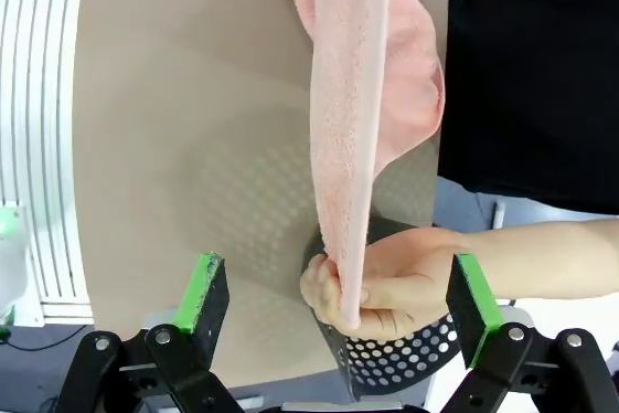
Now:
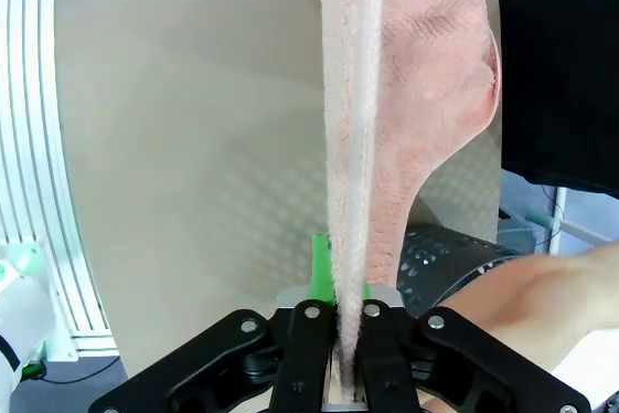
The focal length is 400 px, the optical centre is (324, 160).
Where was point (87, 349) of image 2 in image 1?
[54, 316]
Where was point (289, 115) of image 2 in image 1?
[265, 112]
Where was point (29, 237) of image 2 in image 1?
[12, 202]
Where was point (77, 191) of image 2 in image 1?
[77, 157]
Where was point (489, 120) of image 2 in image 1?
[429, 133]
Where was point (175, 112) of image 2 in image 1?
[172, 98]
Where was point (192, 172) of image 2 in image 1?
[179, 151]
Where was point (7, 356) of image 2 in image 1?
out of view
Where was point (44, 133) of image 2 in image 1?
[41, 107]
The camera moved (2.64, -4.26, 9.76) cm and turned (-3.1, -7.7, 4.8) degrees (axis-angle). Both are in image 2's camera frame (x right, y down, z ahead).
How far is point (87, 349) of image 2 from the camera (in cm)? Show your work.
Match in image 1: (54, 316)
Lens distortion: too large to triangulate
Depth by eye ≈ 59.3 cm
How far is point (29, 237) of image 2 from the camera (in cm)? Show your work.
Match in image 1: (12, 202)
Lens distortion: too large to triangulate
Depth by eye ≈ 53.3 cm
